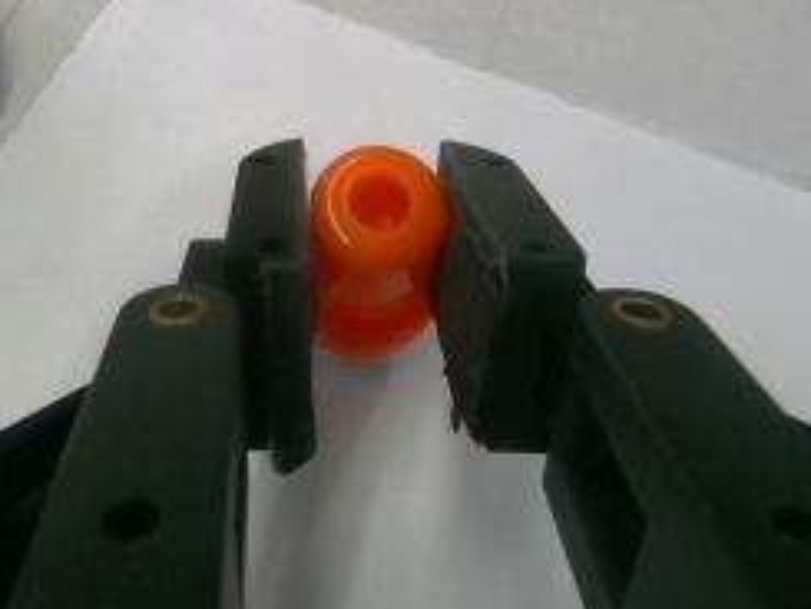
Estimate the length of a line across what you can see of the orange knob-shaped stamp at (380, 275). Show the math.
Physical span: about 3.2 cm
Opposite edges: (380, 147), (380, 355)
Apparent span = 355 - 147 = 208 px
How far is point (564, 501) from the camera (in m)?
0.080
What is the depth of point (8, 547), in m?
0.063
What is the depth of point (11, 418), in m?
0.111
